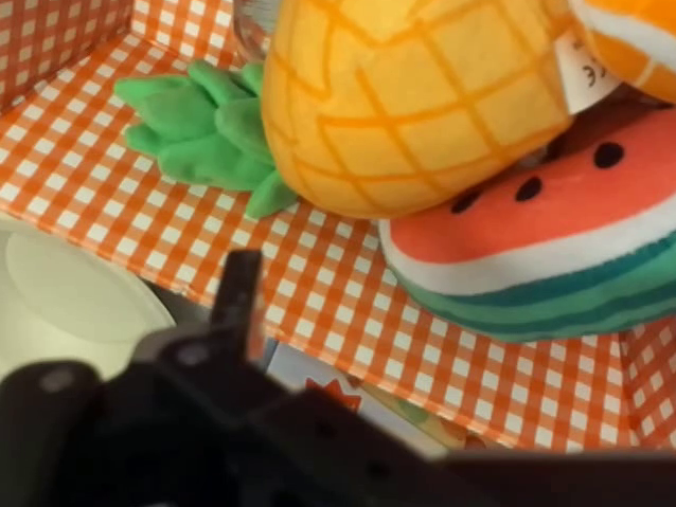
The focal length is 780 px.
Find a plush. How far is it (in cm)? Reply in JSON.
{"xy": [410, 82], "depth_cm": 18.0}
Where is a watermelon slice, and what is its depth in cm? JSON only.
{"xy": [547, 259], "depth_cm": 19.5}
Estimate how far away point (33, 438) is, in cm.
9.7
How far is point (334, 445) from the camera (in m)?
0.089
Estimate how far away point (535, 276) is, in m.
0.197
